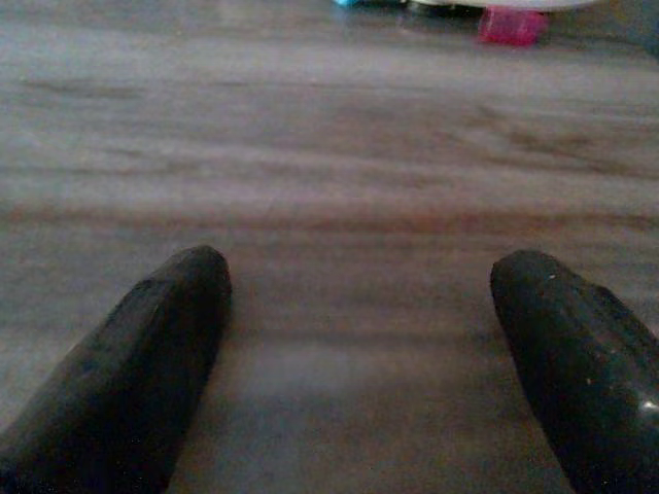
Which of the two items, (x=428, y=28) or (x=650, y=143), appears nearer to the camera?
(x=650, y=143)

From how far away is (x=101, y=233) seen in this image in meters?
0.110

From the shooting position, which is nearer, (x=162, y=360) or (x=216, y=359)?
(x=162, y=360)

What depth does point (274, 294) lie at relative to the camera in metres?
0.101

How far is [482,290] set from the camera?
10.6 centimetres

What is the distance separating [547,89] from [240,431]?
19.4 centimetres

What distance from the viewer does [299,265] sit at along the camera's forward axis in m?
0.108

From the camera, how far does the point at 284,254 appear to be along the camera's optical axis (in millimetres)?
109

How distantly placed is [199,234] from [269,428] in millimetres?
56

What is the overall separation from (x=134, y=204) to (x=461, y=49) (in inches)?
7.10

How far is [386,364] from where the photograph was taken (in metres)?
0.090

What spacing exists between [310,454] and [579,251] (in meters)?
0.094

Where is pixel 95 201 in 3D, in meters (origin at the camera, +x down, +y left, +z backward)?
(-0.011, 0.066, -0.117)

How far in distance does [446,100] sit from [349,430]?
0.144m

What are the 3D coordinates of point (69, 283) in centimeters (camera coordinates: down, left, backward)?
(1.0, 6.1, -9.8)

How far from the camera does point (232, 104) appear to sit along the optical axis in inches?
6.28

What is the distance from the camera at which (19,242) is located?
10.5cm

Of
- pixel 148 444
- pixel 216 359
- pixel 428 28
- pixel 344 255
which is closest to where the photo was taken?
pixel 148 444

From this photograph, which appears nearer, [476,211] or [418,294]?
[418,294]

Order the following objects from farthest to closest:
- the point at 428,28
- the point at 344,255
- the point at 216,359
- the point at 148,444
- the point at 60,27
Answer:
the point at 428,28
the point at 60,27
the point at 344,255
the point at 216,359
the point at 148,444

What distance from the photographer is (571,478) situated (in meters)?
0.069

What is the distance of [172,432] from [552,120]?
0.175 metres

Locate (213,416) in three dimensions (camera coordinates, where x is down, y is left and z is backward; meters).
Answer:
(0.034, 0.022, -0.080)
